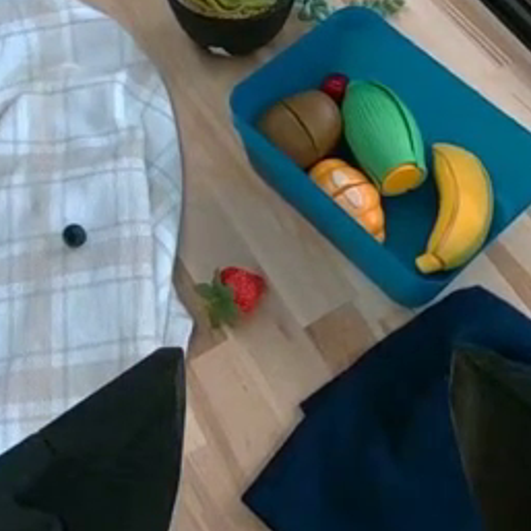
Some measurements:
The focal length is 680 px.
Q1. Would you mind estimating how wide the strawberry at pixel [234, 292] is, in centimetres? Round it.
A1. It measures about 4 centimetres.

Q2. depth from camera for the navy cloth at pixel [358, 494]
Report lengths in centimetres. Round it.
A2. Looks like 39 centimetres.

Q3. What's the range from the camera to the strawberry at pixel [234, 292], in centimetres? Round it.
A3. 42 centimetres, roughly.

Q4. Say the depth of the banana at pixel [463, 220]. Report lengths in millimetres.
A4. It's roughly 432 millimetres from the lens.

